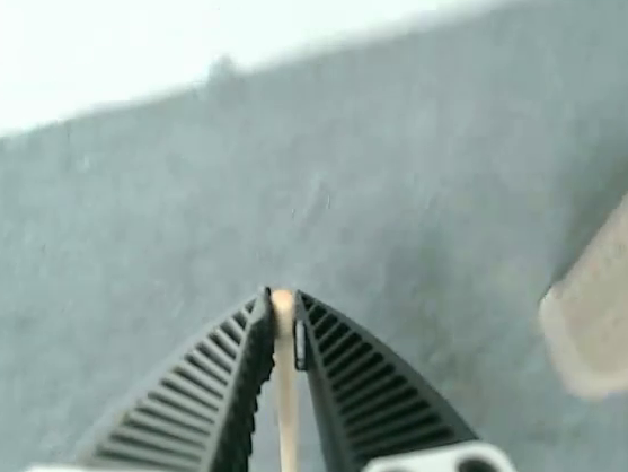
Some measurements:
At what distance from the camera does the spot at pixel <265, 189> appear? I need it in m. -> ~0.378 m.
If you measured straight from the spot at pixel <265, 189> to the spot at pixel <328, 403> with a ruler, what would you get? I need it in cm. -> ~29.4 cm.
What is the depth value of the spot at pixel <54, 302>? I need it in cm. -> ~35.9 cm.
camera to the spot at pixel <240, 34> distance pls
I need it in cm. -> ~43.3 cm.
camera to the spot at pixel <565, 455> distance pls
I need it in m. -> ~0.294 m.
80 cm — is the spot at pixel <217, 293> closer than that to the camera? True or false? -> True.
